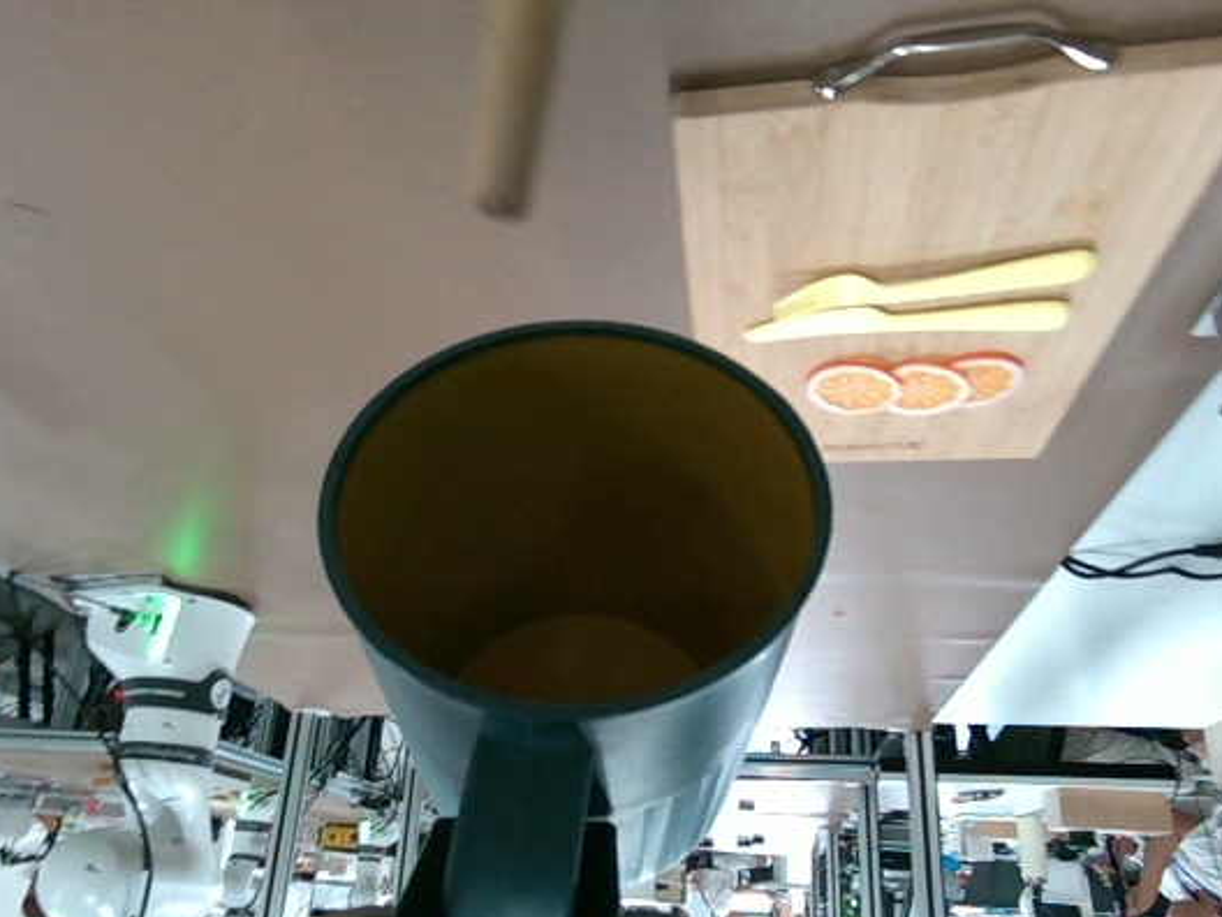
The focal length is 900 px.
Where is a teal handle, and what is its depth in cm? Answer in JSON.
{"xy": [519, 823], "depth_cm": 12.3}
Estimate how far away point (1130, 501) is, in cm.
74.2
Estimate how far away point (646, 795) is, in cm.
14.5
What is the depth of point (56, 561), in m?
1.03
